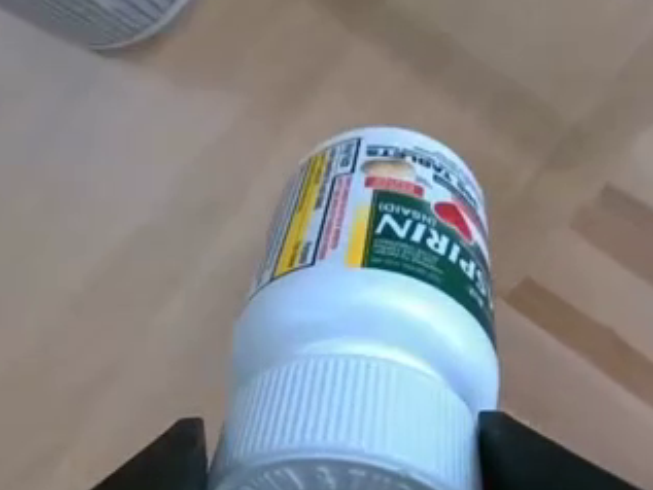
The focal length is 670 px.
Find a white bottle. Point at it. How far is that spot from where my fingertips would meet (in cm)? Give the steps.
Where the fingertips would meet: pixel (343, 443), depth ≈ 10.9 cm
White bottle: pixel (367, 423), depth ≈ 9.0 cm
Forward = object depth - fingertip depth = 9.0 - 10.9 = -1.9 cm
Right of the fingertips ≈ 0.1 cm
Down from the fingertips ≈ -0.6 cm
Straight-line distance = √(forward² + right² + down²) = √((-1.9)² + 0.1² + (-0.6)²) = 2.0 cm
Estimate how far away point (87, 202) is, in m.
0.20
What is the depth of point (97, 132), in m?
0.20
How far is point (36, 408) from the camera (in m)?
0.22
